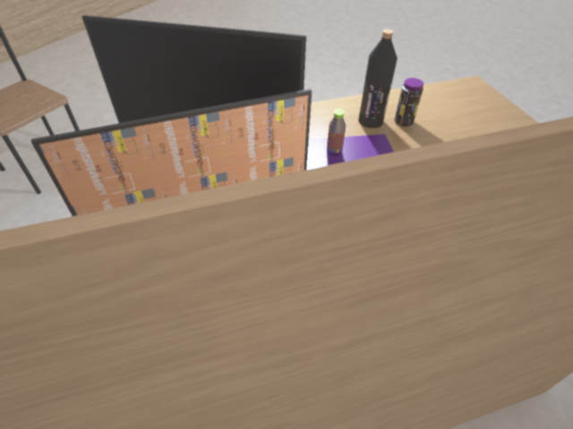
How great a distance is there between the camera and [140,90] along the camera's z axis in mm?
1034

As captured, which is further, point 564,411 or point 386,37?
point 564,411

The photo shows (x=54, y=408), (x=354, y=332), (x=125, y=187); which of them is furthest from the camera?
(x=125, y=187)

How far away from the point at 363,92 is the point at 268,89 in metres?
0.473

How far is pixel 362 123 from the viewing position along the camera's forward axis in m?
1.384

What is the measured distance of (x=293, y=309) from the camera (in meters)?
0.504

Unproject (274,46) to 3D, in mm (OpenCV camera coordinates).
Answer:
(-27, -370, 884)

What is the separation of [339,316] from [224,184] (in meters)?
0.435

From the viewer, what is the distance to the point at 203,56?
0.933 meters

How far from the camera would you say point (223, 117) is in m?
0.759

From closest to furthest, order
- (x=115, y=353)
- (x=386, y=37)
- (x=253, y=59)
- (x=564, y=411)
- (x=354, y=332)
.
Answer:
1. (x=115, y=353)
2. (x=354, y=332)
3. (x=253, y=59)
4. (x=386, y=37)
5. (x=564, y=411)

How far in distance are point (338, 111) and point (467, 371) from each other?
0.783 metres

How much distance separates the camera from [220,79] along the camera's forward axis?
96.8 cm

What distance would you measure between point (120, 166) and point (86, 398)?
1.359 feet

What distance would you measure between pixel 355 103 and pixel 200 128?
2.883 feet

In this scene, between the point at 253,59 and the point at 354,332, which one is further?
the point at 253,59

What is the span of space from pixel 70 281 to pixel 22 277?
3.5cm

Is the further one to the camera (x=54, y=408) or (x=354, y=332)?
(x=354, y=332)

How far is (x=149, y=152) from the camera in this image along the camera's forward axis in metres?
0.756

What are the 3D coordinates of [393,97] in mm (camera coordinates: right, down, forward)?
(405, -442, 1516)

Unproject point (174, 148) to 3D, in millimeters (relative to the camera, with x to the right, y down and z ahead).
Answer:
(-216, -126, 770)

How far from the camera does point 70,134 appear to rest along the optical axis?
0.680m

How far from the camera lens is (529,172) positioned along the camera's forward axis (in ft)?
1.468
